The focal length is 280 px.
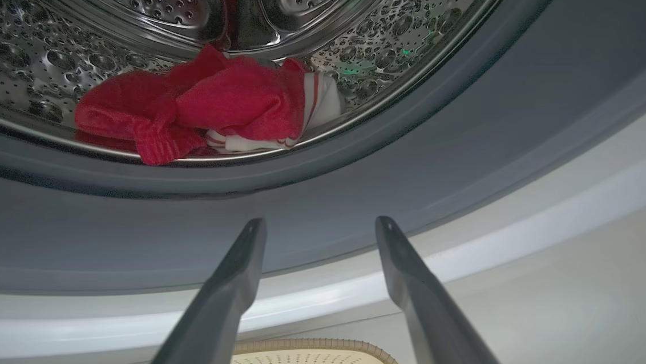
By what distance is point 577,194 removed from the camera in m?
0.13

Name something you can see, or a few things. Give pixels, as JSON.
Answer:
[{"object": "clothes", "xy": [219, 102]}, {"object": "steel drum", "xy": [37, 50]}, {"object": "grey rubber seal", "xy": [465, 118]}]

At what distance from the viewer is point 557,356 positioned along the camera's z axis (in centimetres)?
41.9

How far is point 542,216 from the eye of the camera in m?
0.14

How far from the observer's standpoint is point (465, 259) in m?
0.17

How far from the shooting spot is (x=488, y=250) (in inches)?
6.35

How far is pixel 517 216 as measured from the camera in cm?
14.7

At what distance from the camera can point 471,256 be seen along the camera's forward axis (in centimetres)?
16.5
